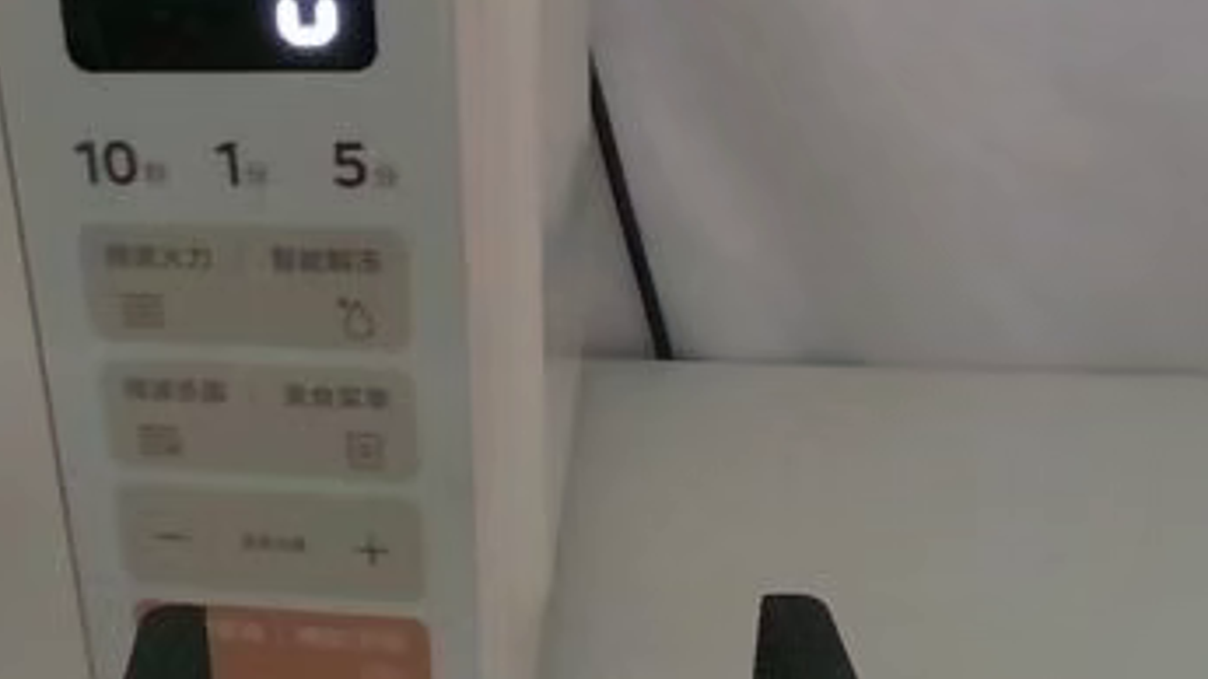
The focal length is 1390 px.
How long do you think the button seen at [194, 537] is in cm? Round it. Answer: It measures roughly 6 centimeters.
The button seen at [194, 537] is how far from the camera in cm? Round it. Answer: 26 centimeters from the camera.
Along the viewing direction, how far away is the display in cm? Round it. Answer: About 22 centimeters from the camera.
